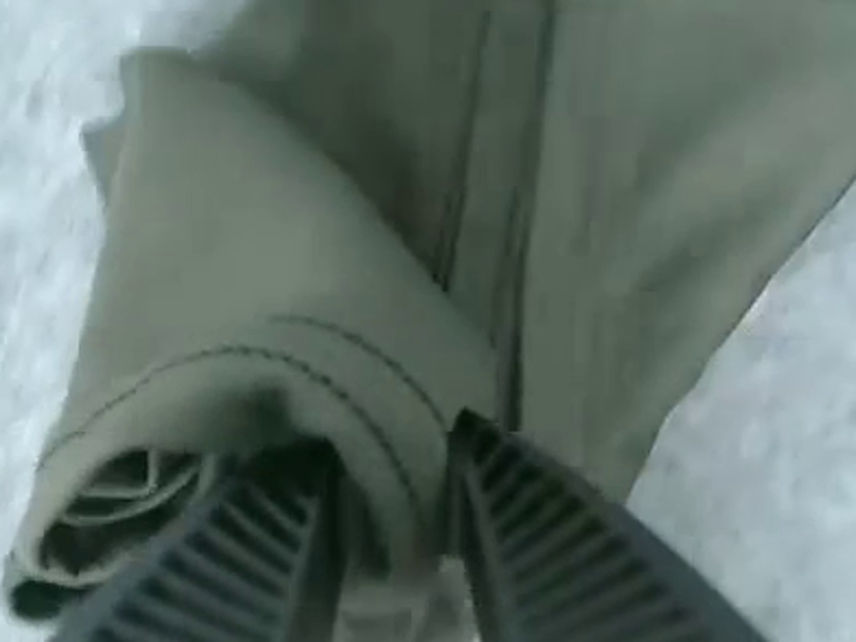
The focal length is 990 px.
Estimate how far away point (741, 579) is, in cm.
24.3
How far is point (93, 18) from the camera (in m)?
0.231
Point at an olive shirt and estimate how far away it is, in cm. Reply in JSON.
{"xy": [500, 156], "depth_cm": 21.1}
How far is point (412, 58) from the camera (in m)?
0.211
